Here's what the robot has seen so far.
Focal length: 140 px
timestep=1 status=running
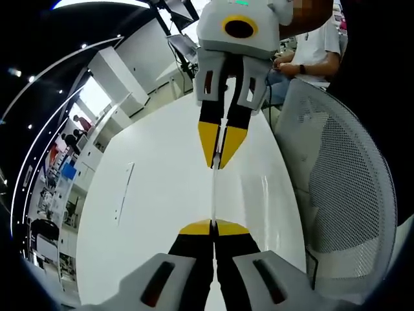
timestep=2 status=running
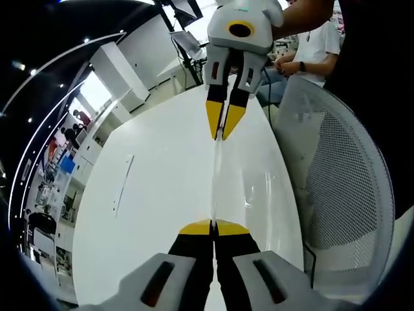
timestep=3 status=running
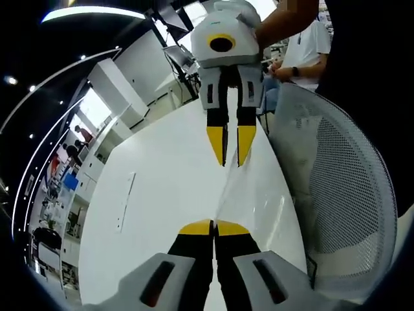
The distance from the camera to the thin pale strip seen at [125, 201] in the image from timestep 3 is 0.50 m.
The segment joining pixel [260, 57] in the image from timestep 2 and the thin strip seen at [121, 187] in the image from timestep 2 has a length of 0.62 m.
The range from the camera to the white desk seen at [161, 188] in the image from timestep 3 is 0.45 m.
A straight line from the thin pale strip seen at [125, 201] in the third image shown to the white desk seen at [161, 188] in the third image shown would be 0.23 m long.
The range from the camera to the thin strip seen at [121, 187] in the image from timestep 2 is 0.49 m.
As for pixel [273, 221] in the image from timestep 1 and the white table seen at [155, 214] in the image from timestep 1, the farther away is the white table seen at [155, 214] in the image from timestep 1.
